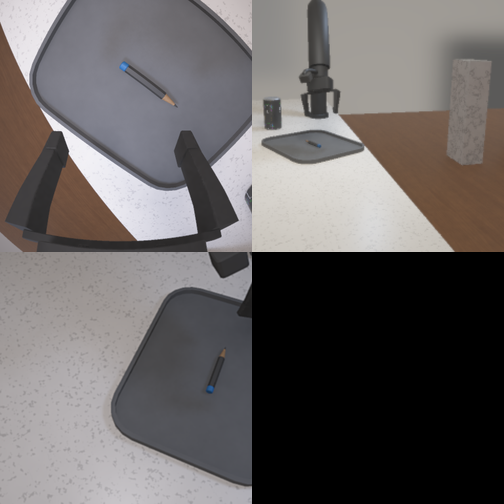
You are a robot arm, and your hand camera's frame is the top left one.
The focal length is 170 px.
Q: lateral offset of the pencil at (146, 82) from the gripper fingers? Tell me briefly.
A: About 30 millimeters right, I think.
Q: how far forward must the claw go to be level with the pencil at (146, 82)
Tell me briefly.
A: About 90 millimeters, forward only.
